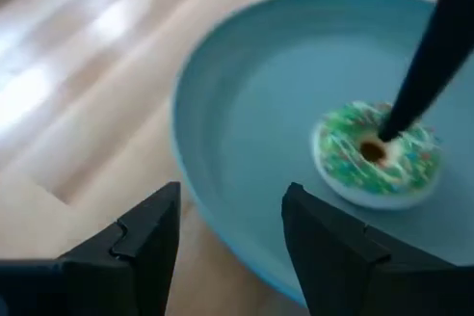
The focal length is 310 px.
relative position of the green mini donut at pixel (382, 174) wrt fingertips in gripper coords 5.8 centimeters to the right, 0.3 centimeters up and 1.4 centimeters forward, relative to the hand.
